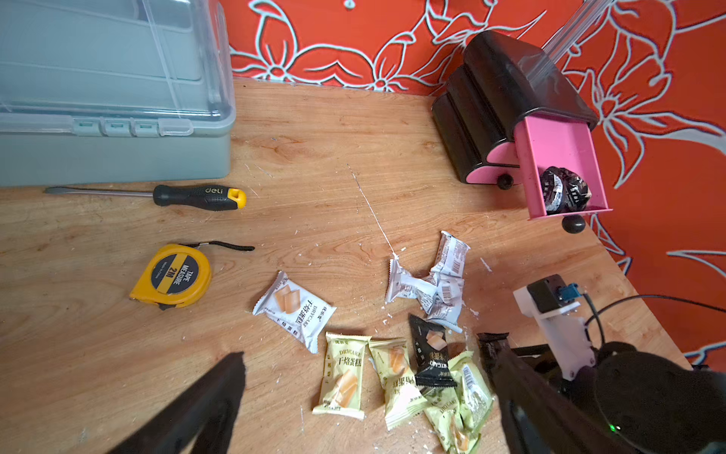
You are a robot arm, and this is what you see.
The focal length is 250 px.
For the black packet at pixel 565,191 and the yellow tape measure to be equally far from the camera by moving only the yellow tape measure, should the yellow tape measure go away from the camera or toward the camera?
away from the camera
To separate the yellow tape measure from the black packet at pixel 565,191 by inserting the gripper between them, on which side of the black packet at pixel 565,191 does it enter in the image, left or right?
left
If every pixel's y is replaced by the image height minus y, which side of the yellow tape measure does the white packet at pixel 303,317 land on, right or left?
right
If the image were rotated 90 degrees counterclockwise, would the white packet at pixel 303,317 be above or below the black packet at pixel 565,191?
below
Suppose the yellow tape measure were placed in the black packet at pixel 565,191's spot. Would it appear smaller in the camera image than it does now?
yes
